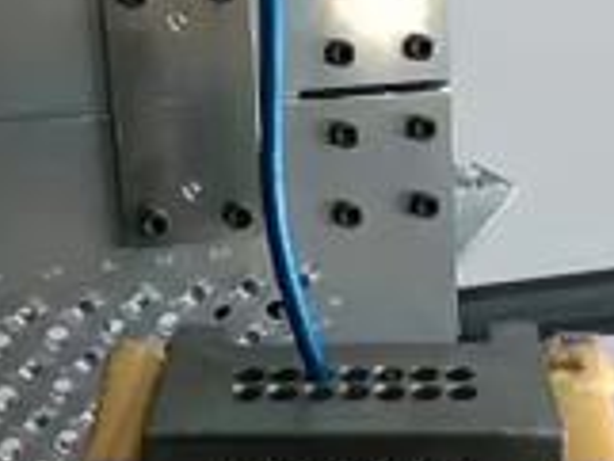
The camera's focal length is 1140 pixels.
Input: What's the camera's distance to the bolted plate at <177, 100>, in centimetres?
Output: 40.3 cm.
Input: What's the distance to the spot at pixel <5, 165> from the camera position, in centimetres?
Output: 39.9 cm.
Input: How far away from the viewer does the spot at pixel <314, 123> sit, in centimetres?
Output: 42.0 cm.
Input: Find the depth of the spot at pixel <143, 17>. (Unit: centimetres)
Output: 39.3 cm.
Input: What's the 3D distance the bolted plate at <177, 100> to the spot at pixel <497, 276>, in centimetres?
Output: 16.0 cm.
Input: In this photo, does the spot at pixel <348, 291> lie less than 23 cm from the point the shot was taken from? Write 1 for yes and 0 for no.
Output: 0
